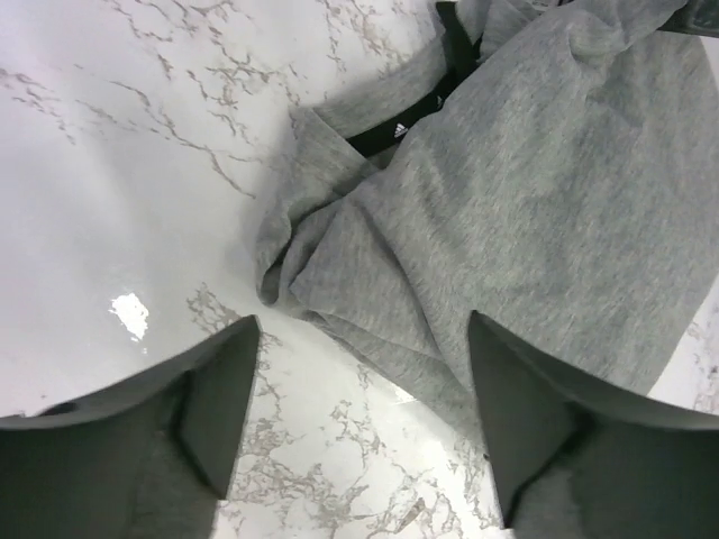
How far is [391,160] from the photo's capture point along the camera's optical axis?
0.200 m

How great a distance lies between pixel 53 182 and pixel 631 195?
26.4 centimetres

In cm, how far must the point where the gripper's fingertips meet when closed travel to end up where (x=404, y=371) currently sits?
8.5

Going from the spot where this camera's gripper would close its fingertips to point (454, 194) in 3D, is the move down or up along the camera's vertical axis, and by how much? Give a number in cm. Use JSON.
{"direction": "up", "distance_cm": 5.2}

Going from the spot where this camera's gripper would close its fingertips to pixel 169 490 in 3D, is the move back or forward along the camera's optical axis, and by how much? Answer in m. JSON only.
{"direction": "back", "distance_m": 0.067}

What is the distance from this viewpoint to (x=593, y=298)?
0.740 feet

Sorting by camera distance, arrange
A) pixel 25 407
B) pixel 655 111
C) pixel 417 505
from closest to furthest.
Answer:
pixel 25 407 → pixel 655 111 → pixel 417 505

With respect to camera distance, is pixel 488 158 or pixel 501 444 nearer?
pixel 501 444

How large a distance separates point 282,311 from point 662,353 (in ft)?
0.684

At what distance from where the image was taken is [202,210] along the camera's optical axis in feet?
0.636

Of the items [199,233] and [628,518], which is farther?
[199,233]

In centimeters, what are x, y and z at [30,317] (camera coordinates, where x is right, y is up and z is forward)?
(-13.6, -1.9, 17.7)

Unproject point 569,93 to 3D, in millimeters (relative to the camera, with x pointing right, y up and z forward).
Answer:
(91, 80, 196)

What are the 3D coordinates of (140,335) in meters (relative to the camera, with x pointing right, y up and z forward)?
(-0.099, -0.028, 0.193)

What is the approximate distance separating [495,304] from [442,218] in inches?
2.24

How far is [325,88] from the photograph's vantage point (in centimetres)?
20.4

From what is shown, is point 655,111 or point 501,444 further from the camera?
point 655,111

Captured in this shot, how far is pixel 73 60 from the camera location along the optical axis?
167 millimetres

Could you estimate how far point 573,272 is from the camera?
22.3 centimetres

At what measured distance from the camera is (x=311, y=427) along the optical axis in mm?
232

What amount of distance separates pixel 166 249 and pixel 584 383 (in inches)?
6.69

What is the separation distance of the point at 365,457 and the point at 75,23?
243 millimetres

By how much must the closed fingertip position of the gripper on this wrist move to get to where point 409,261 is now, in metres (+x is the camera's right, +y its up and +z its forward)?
(0.020, 0.023, 0.040)

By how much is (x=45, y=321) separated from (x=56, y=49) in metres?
0.107

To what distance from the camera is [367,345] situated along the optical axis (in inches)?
8.28

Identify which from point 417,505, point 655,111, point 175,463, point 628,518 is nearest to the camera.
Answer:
point 628,518

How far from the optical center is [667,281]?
9.17 inches
